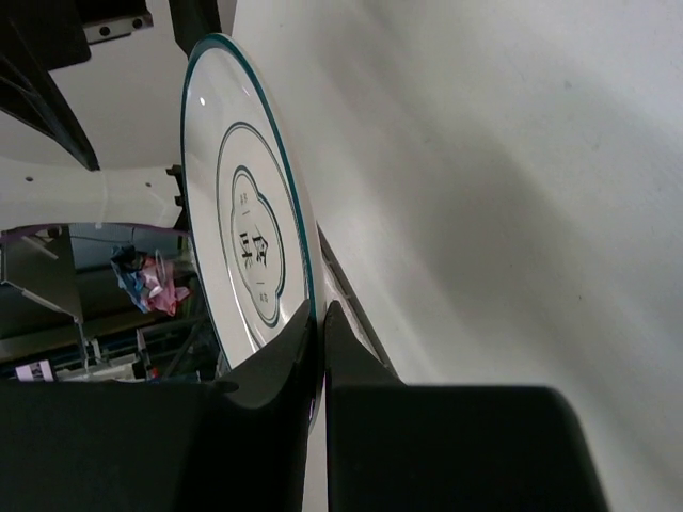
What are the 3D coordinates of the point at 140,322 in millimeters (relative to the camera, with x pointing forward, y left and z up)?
(3765, 1825, -547)

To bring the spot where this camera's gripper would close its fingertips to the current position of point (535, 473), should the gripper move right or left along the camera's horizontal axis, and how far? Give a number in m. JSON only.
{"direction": "right", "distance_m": 0.020}

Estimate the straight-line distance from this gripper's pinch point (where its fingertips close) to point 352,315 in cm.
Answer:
34.7

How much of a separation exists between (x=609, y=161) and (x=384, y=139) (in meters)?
0.20

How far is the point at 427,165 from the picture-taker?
1.164 ft

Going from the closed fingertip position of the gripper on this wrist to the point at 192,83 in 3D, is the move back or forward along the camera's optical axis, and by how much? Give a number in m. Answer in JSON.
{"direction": "forward", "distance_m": 0.051}

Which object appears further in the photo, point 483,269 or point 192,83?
point 483,269

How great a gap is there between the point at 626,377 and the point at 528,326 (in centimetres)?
6.7

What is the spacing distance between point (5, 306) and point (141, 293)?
224.7cm

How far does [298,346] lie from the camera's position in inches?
3.89

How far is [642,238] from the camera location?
0.23 metres

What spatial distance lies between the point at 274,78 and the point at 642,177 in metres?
0.47

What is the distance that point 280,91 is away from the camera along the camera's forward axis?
560mm

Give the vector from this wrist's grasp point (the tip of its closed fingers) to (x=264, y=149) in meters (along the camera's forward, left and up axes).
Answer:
(0.020, 0.025, 0.062)

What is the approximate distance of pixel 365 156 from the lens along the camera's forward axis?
425 millimetres

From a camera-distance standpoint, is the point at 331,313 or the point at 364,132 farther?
the point at 364,132

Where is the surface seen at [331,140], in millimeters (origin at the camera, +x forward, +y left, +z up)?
(474, 12, 139)

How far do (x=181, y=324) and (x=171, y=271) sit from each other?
3.165 ft

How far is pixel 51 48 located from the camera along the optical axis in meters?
0.23

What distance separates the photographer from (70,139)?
0.642 feet

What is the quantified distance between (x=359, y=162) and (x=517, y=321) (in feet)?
0.74

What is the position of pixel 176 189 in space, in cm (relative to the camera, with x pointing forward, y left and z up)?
(53.8, 21.4, 9.4)

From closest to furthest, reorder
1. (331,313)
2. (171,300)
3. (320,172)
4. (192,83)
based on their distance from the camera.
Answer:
(331,313), (192,83), (320,172), (171,300)

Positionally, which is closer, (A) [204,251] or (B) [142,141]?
(A) [204,251]

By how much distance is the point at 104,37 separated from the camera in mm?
245

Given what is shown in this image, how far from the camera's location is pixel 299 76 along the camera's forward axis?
509mm

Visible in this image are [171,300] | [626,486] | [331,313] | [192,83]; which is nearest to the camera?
[331,313]
